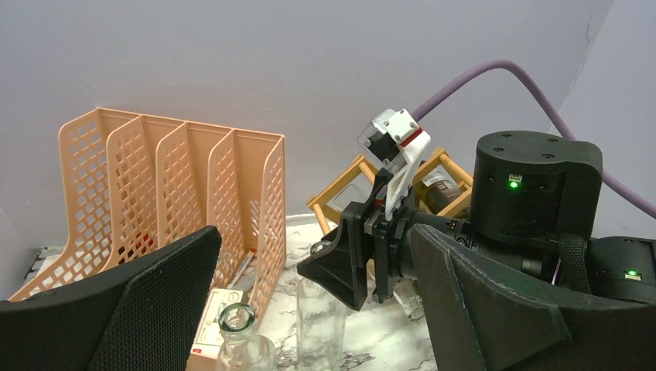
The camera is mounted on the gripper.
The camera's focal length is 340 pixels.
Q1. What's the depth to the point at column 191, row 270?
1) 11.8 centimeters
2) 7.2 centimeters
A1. 1

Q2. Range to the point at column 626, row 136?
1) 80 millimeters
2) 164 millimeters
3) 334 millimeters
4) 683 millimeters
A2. 4

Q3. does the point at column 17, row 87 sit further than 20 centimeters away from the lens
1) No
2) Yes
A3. 2

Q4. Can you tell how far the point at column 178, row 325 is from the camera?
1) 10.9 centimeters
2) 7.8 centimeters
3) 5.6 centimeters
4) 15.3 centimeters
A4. 1

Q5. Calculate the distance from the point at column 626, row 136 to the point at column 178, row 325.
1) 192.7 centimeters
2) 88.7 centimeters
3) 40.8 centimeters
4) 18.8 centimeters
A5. 2

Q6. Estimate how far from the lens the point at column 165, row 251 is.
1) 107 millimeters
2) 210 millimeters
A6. 1

